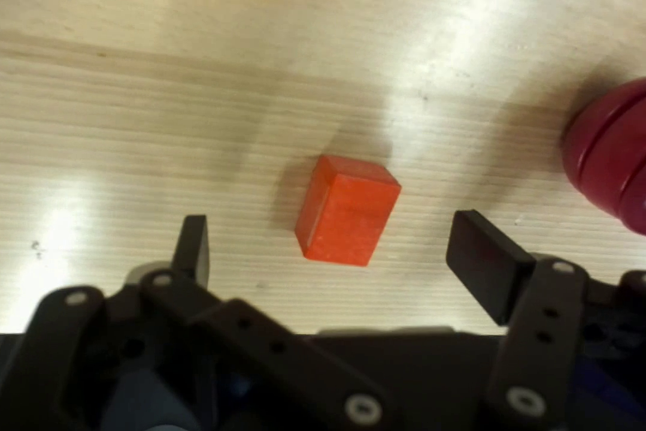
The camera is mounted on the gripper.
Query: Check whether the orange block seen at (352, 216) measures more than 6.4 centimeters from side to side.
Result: no
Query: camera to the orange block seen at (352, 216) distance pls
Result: roughly 18.0 centimeters
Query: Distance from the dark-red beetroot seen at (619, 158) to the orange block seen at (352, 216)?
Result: roughly 10.1 centimeters
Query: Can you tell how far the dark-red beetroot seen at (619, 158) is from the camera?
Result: roughly 16.6 centimeters
